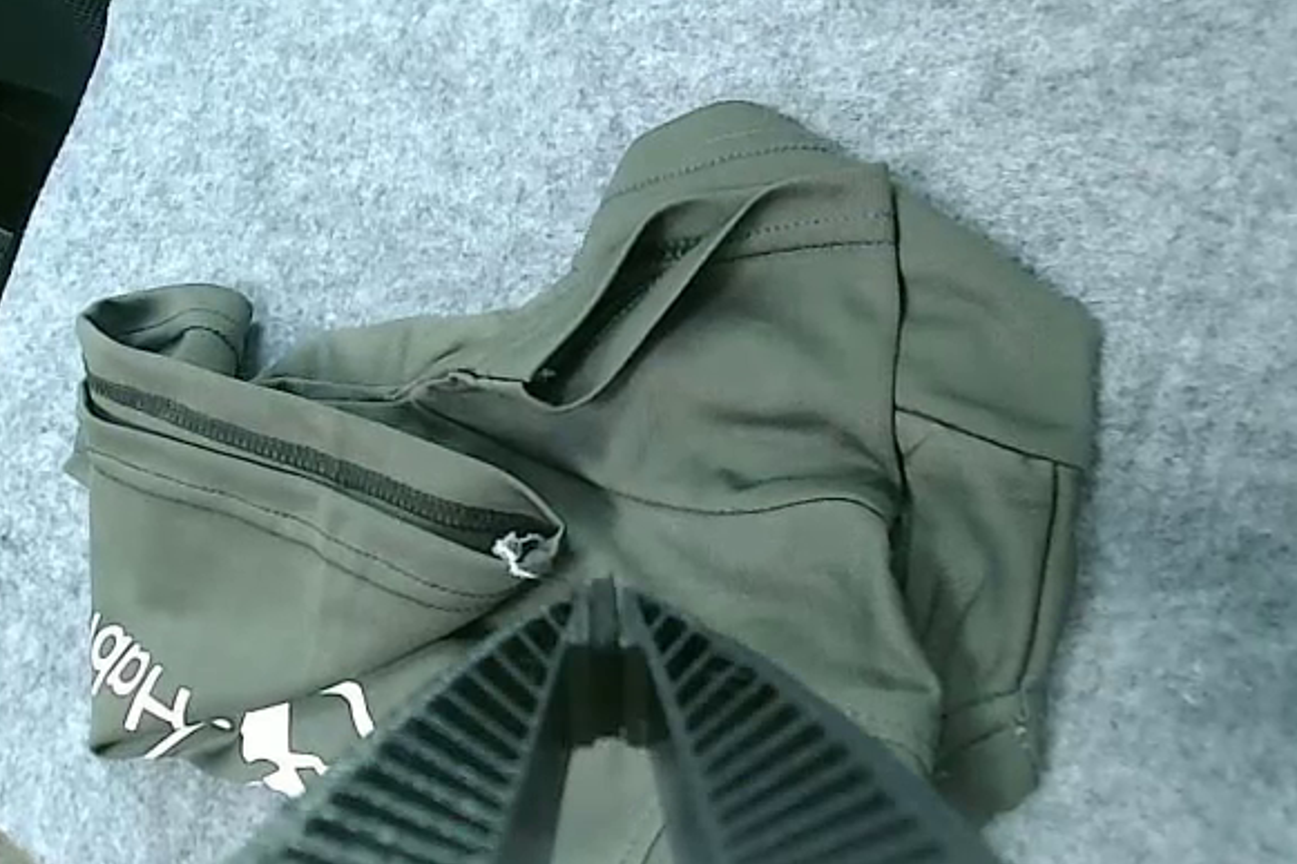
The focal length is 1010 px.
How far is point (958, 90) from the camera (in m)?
0.242
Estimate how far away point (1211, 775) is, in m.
0.199
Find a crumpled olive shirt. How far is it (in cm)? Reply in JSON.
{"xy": [815, 414], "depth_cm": 23.0}
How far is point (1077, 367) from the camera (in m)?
0.215
